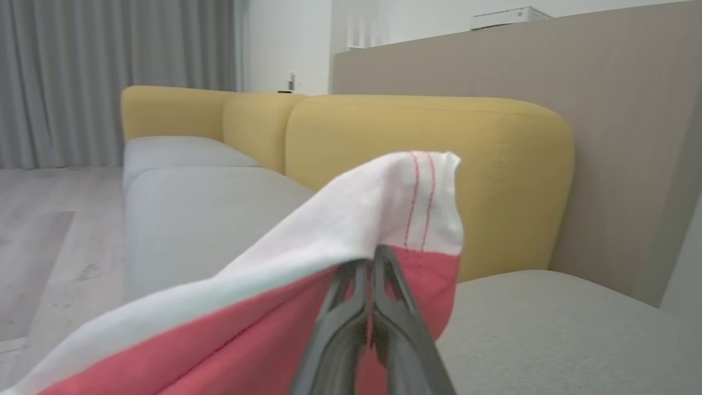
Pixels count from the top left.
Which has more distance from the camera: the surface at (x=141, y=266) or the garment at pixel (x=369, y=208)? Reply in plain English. Of the garment at pixel (x=369, y=208) and the surface at (x=141, y=266), the more distant from the viewpoint is the surface at (x=141, y=266).
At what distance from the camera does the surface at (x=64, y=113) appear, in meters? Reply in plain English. Measured from the camera, the surface at (x=64, y=113) is 2.91 metres away.
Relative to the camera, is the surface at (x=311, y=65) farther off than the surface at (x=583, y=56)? Yes
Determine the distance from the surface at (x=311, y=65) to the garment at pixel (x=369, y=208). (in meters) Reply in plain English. The garment at pixel (x=369, y=208) lies at a distance from the surface at (x=311, y=65) of about 2.09 metres.
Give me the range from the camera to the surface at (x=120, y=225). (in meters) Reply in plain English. The surface at (x=120, y=225) lies at roughly 1.75 metres from the camera.
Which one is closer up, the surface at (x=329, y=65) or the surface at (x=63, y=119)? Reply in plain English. Between the surface at (x=329, y=65) and the surface at (x=63, y=119), the one that comes first in depth is the surface at (x=329, y=65).
